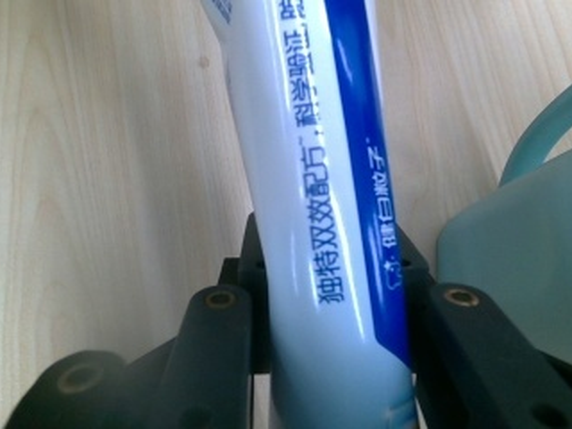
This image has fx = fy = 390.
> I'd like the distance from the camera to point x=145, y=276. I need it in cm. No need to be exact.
17 centimeters
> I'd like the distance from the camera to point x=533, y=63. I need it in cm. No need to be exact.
24 centimeters
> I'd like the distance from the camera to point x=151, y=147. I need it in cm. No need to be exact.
18 centimeters
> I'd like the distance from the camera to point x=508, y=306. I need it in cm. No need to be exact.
14 centimeters
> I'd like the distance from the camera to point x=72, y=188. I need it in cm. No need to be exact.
17 centimeters
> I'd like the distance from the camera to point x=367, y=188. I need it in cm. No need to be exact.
7 centimeters
